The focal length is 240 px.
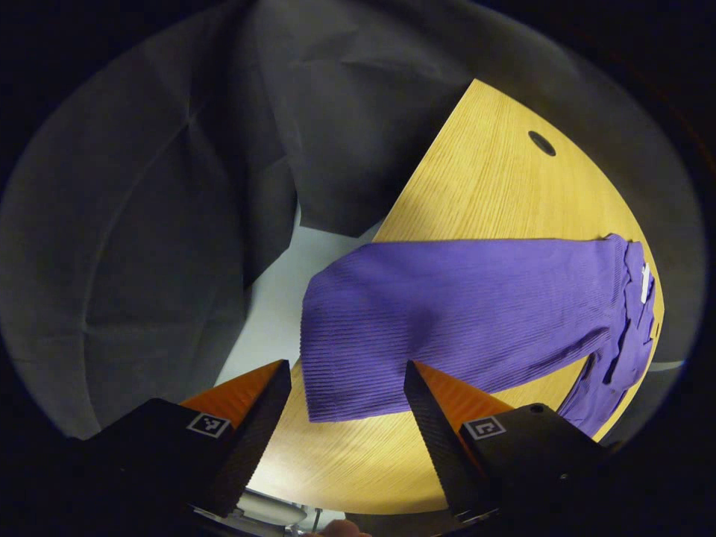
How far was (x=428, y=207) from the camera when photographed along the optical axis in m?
0.188

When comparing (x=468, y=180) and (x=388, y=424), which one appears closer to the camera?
(x=388, y=424)

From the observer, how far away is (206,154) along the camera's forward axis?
11.69 inches

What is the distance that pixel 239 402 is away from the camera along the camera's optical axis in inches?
3.26

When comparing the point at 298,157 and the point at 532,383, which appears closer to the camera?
the point at 532,383

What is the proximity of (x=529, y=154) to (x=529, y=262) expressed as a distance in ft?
0.639

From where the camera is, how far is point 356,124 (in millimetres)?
384

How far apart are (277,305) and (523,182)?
0.744 meters

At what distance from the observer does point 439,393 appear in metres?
0.100

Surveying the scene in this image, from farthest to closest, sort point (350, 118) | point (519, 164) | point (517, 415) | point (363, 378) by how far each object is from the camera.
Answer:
1. point (350, 118)
2. point (519, 164)
3. point (363, 378)
4. point (517, 415)

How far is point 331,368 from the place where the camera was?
14.6 cm

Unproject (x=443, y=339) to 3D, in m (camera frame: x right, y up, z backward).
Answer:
(0.065, -0.061, -0.165)

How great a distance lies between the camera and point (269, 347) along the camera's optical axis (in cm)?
71.8

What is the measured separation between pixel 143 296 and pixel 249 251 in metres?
0.347

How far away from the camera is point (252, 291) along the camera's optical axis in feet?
2.395

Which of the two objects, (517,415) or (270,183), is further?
(270,183)

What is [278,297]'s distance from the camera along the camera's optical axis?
745 mm

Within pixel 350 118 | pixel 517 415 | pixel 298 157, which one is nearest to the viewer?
pixel 517 415

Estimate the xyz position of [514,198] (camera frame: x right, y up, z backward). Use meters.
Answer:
(0.171, 0.086, -0.208)

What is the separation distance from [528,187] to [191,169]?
1.562ft

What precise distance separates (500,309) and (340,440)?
0.184 m

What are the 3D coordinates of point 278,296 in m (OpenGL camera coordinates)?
(-0.260, -0.104, -0.746)

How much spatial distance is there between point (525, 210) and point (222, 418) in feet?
1.024
